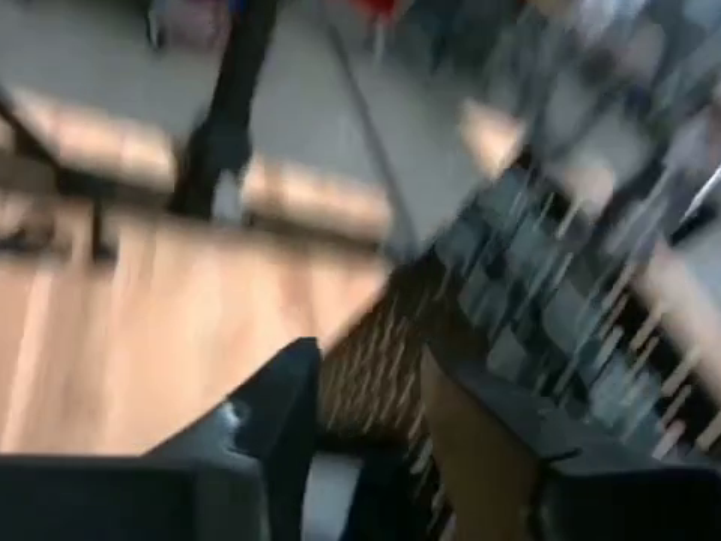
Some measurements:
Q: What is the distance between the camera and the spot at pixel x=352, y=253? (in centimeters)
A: It's roughly 82.4 cm from the lens.
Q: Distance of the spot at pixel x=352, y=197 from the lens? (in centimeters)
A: It's 92.1 cm away.
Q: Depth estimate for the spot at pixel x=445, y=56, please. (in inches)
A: Depth: 156.1 in.
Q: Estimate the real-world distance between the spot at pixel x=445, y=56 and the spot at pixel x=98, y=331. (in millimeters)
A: That's roughly 4011 mm.
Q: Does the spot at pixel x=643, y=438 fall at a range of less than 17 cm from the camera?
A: Nope
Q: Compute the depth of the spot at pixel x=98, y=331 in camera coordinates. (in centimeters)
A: It's 51.9 cm away.
